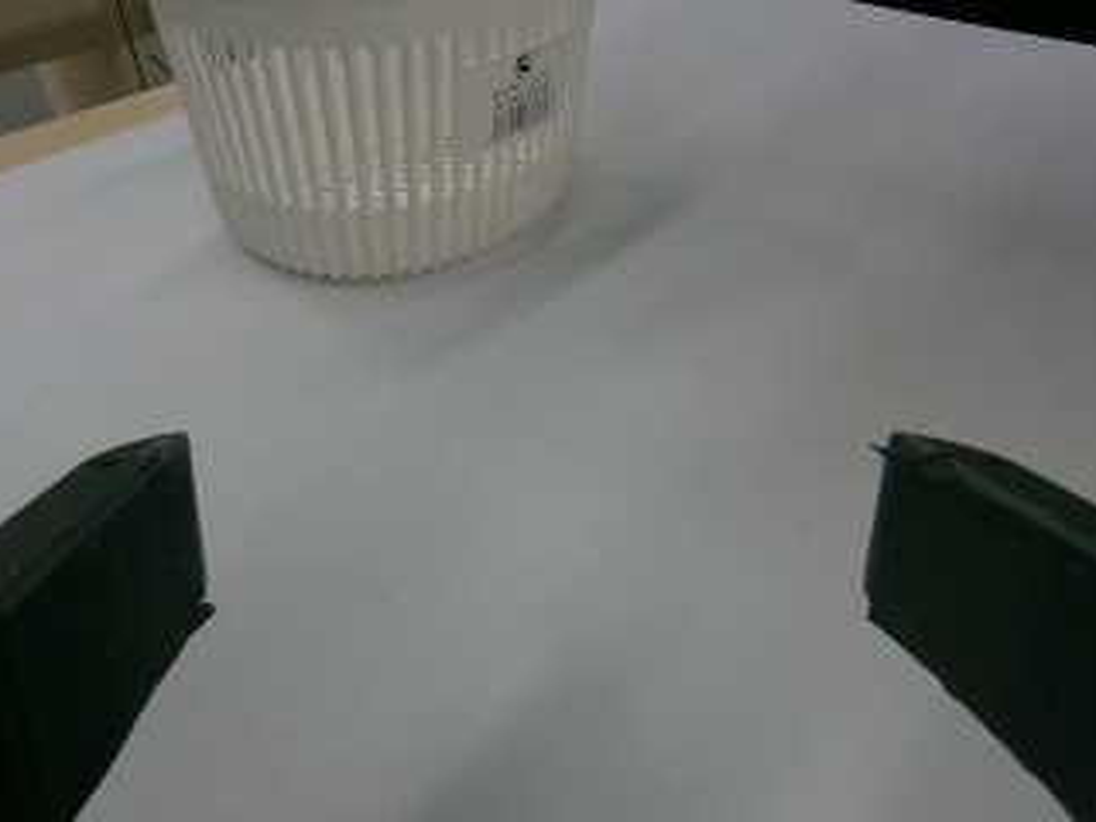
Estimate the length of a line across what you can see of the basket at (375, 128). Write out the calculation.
Real size ≈ 13.5 cm
Edge pixels: (196, 140), (577, 140)
Apparent size = 577 - 196 = 381 px
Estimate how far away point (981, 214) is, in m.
0.306
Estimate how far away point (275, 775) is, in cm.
14.4
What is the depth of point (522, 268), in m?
0.275
